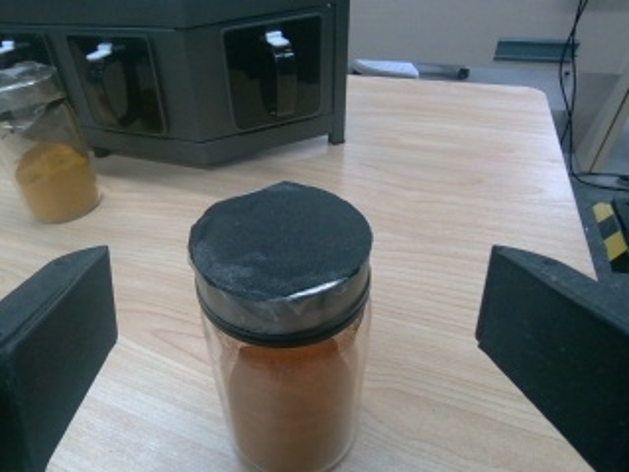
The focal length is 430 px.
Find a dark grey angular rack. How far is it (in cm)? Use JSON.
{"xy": [168, 67], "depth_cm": 32.5}
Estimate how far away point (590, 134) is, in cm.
150.0
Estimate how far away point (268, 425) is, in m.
0.139
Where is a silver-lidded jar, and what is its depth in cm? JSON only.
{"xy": [44, 142], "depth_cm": 28.9}
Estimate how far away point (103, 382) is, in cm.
20.4
